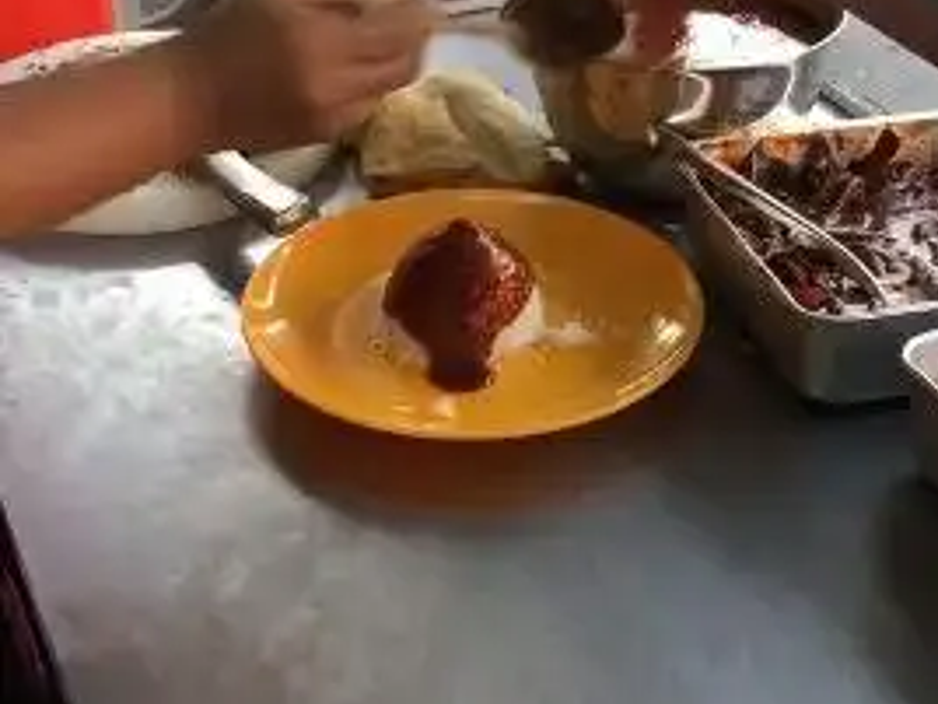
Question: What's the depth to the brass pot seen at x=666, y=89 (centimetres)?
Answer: 183.4

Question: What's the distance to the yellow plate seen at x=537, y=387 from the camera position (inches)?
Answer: 67.0

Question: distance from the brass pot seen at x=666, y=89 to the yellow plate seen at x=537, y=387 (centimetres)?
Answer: 23.5

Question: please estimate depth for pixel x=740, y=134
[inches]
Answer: 72.5

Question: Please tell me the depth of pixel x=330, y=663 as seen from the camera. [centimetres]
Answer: 150.8

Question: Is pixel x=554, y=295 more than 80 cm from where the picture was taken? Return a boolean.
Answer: True

